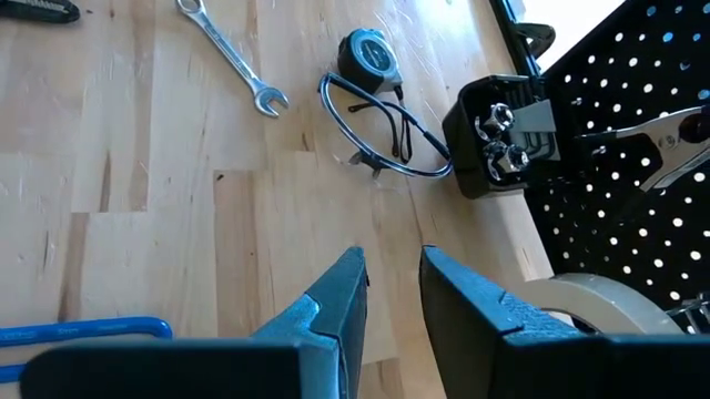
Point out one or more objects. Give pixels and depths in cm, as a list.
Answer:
- pale tape roll (605, 305): 19.5 cm

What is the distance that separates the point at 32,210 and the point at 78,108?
0.080 m

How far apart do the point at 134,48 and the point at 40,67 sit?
0.064 meters

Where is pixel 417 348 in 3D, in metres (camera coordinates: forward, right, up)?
(0.292, 0.045, -0.121)

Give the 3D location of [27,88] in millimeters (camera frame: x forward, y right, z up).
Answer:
(248, -233, 78)

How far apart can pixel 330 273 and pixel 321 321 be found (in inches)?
0.92

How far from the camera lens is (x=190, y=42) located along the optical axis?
0.314 m

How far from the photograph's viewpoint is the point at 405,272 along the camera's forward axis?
315 mm

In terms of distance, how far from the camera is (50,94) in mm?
252

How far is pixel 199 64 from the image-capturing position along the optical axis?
1.013 ft

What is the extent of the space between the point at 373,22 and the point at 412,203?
0.229 m

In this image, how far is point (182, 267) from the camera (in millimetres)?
245

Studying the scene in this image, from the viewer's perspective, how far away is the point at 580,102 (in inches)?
12.67

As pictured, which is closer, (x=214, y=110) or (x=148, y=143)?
(x=148, y=143)

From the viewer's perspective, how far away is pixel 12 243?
214 mm

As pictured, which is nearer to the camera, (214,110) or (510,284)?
(214,110)

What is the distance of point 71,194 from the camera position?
235mm

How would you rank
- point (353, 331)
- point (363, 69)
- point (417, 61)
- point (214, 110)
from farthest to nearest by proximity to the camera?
point (417, 61) → point (363, 69) → point (214, 110) → point (353, 331)
